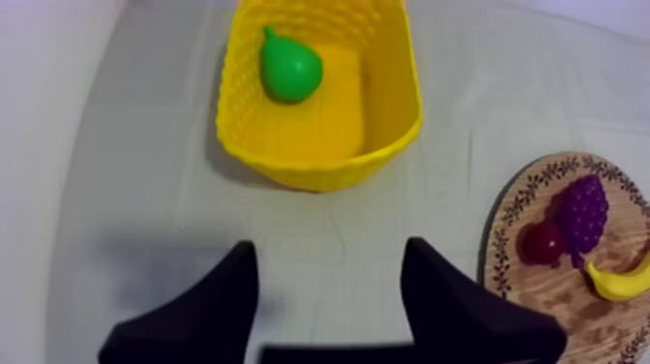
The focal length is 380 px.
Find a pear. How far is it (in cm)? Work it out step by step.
Pixel: (292, 63)
Opposite edges: (261, 57), (317, 86)
Span in pixels = √((317 − 261)² + (86 − 57)²) = 63 px
Real span ≈ 7.4 cm
Depth = focal length × real span / span in pixels = 380 × 7.4 / 63 = 44.6 cm
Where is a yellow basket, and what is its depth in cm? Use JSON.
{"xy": [316, 141], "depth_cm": 44.6}
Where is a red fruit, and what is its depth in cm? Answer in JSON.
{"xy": [543, 244], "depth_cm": 37.0}
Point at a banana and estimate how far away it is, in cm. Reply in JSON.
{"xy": [619, 288], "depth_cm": 35.3}
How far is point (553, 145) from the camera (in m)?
0.449
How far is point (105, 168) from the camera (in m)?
0.439
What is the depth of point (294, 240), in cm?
41.5
